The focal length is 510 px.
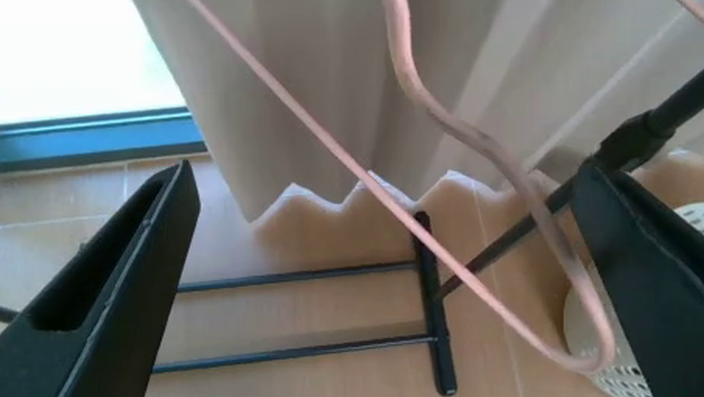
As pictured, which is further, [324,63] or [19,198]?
[19,198]

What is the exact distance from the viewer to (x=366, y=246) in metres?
1.202

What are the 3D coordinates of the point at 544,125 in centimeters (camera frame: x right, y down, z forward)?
(32.3, -12.3, 85.1)

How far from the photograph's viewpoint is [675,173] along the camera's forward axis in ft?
4.202

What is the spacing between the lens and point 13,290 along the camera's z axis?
1.136m

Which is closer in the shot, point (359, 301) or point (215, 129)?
point (215, 129)

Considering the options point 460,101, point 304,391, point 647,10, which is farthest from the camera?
point 304,391

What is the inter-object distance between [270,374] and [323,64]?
682 millimetres

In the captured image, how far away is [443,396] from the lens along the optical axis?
3.501 ft

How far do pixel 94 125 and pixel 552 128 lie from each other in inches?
41.17

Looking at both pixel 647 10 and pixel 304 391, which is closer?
pixel 647 10

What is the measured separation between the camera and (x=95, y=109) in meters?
1.230

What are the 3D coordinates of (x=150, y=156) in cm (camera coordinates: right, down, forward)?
(-50.1, -10.4, 125.9)

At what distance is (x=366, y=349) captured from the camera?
3.623 ft

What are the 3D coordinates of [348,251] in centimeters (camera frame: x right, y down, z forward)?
(-0.9, 12.5, 119.7)

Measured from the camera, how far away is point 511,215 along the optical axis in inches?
48.26

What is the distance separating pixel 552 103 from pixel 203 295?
831 mm

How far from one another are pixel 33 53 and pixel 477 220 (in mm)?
1027

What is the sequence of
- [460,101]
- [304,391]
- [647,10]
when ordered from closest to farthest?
[647,10], [460,101], [304,391]

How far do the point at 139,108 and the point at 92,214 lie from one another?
0.279 metres

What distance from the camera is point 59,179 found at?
1.236 meters

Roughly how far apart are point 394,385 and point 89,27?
37.42 inches

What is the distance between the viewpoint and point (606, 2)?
578 mm
